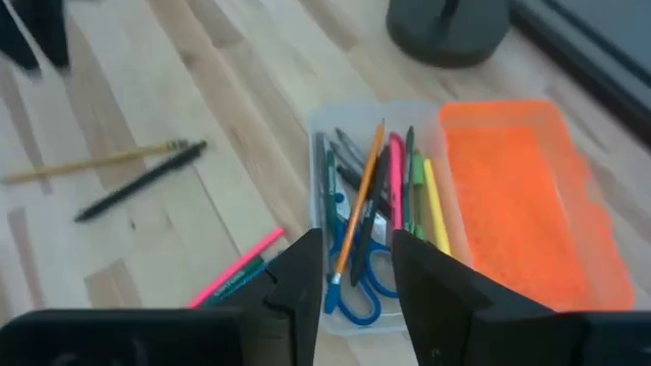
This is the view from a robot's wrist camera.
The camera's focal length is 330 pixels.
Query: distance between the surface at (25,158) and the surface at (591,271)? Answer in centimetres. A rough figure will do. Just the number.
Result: 58
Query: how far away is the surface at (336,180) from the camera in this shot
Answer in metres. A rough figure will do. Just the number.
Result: 0.34
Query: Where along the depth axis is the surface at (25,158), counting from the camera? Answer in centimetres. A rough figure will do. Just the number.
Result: 34
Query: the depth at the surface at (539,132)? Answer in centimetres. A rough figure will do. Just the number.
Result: 37
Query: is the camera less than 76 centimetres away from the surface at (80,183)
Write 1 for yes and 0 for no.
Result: 1
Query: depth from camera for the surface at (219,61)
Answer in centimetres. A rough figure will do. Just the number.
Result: 40
